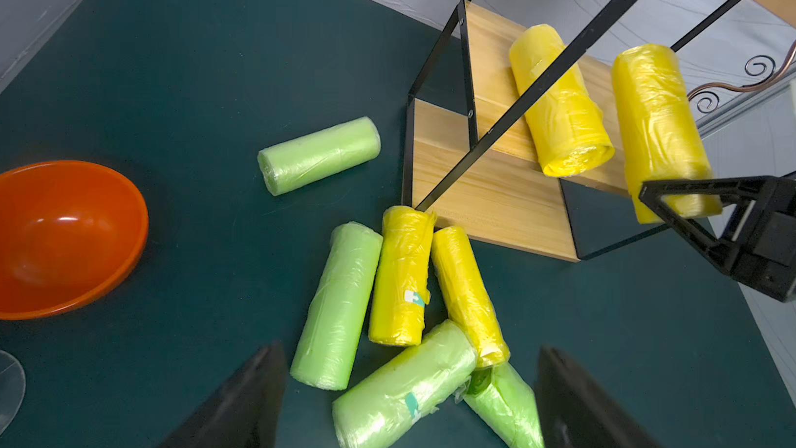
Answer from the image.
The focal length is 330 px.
In the approach direction, what's the distance between the fingertips and the orange bowl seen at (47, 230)?
1: 22.2 cm
2: 10.8 cm
3: 15.5 cm
4: 7.6 cm
3
The light green roll seen at (327, 348), left of the hand or right of it?
1: right
2: left
2
How far forward must the end effector still travel before its fingertips draw even with the outermost yellow roll seen at (662, 145)?
1: 18.6 cm
2: 63.9 cm
3: 34.5 cm
1
